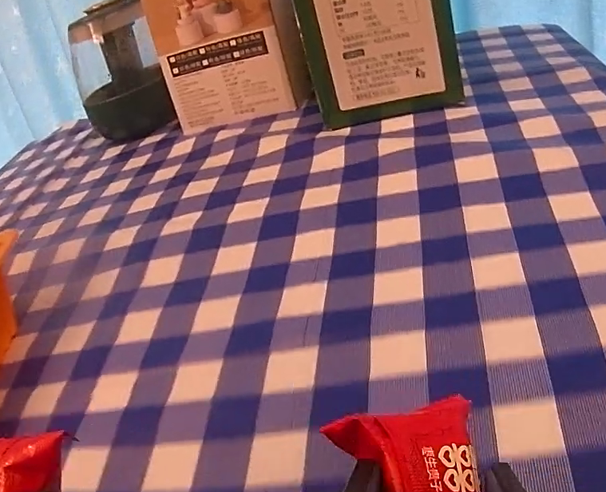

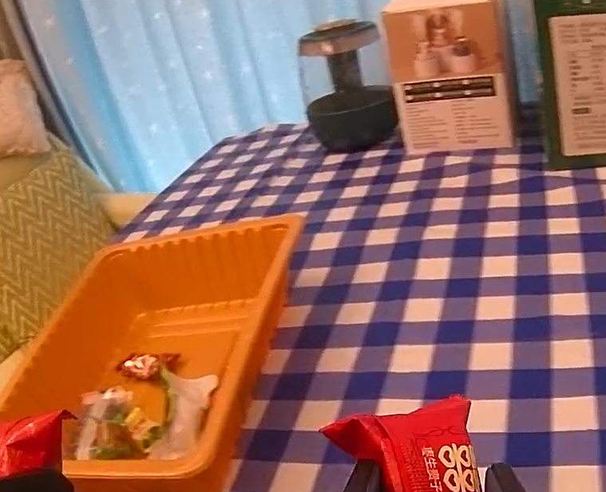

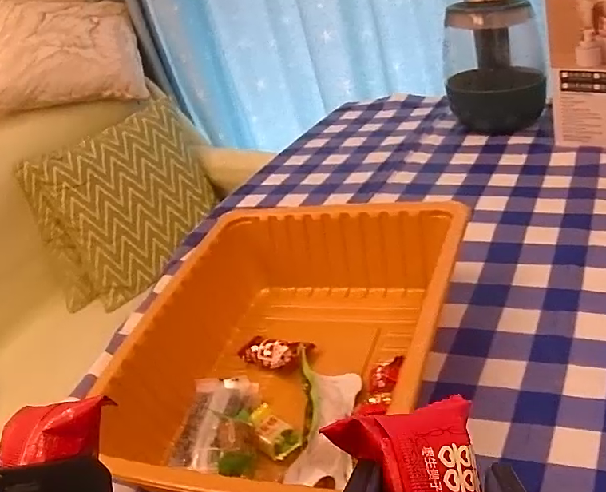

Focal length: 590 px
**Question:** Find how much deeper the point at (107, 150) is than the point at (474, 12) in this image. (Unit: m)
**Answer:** Around 0.658 meters

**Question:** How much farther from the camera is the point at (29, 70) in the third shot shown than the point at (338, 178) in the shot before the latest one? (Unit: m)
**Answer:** 0.582 meters

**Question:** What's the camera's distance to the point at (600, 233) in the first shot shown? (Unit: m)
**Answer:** Around 0.319 meters

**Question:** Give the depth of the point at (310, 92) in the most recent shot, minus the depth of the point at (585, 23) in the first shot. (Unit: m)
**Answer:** 0.653 meters

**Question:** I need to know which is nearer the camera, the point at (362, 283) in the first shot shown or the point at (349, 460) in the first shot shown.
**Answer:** The point at (349, 460) in the first shot shown

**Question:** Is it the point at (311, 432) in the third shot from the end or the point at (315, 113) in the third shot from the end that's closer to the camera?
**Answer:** The point at (311, 432) in the third shot from the end

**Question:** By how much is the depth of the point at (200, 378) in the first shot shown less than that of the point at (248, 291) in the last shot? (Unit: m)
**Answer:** 0.199 meters

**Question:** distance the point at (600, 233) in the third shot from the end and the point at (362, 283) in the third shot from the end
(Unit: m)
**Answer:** Around 0.144 meters

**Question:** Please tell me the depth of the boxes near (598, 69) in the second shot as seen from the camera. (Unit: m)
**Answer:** Around 0.526 meters

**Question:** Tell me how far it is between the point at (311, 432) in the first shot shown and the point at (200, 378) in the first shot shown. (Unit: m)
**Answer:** Around 0.082 meters

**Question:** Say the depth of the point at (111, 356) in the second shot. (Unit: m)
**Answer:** Around 0.523 meters

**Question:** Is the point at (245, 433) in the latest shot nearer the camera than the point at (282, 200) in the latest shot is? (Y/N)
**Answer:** Y

